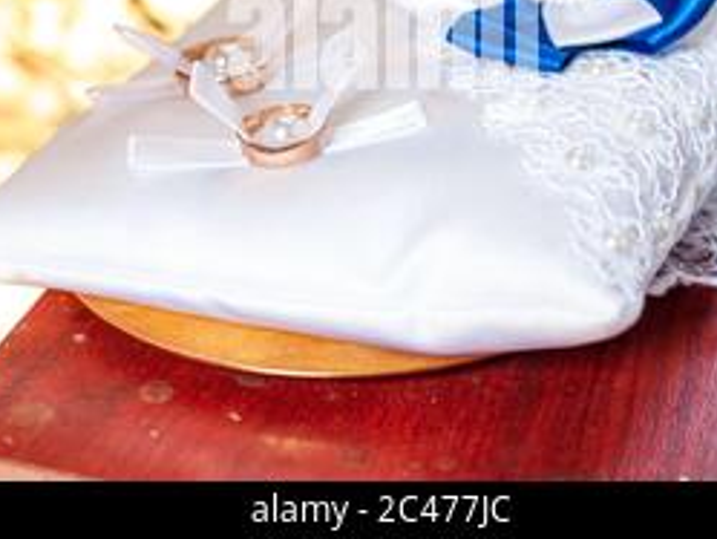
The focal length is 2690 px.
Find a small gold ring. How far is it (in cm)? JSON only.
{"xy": [226, 82], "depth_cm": 68.6}
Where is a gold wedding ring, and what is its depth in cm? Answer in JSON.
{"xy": [280, 136], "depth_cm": 65.1}
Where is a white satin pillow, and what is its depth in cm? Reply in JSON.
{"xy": [401, 211], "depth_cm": 62.8}
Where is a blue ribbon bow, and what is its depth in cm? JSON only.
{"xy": [574, 1], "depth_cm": 70.8}
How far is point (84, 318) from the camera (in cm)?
67.1
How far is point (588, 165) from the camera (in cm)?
64.3
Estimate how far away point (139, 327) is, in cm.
65.6
